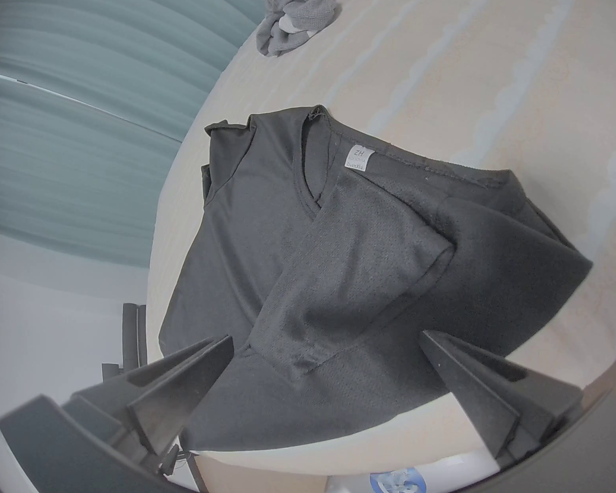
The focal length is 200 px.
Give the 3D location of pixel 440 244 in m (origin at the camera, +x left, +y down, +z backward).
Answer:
(-0.064, 0.000, -0.088)

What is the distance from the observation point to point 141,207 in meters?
1.555

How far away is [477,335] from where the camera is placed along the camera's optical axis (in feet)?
0.236

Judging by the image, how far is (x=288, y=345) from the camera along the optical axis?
140 mm

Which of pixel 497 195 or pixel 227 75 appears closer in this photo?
pixel 497 195

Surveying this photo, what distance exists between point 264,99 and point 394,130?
26.7 cm

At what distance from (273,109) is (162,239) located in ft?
2.326

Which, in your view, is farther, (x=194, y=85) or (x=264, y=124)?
(x=194, y=85)

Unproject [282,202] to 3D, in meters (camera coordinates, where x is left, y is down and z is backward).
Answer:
(0.025, -0.041, -0.193)

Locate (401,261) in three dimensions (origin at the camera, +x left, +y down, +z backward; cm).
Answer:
(-4.8, 0.8, -10.1)

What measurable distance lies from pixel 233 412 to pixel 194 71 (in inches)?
65.58

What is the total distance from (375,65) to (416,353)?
0.233m

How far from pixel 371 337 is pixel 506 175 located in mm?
115

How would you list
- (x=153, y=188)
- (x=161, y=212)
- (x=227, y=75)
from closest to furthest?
(x=227, y=75) → (x=161, y=212) → (x=153, y=188)

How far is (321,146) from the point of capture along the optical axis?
0.169 metres

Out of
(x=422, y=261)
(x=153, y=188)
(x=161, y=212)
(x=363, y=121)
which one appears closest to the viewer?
(x=422, y=261)

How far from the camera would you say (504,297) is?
6.6 centimetres

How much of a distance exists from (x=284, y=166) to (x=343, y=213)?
10.1 cm

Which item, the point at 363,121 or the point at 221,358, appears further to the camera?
the point at 363,121

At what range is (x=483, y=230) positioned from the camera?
0.077 meters

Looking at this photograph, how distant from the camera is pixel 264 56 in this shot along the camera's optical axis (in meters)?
0.377

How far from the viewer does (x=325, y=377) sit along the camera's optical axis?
124mm

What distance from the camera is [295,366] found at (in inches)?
5.43
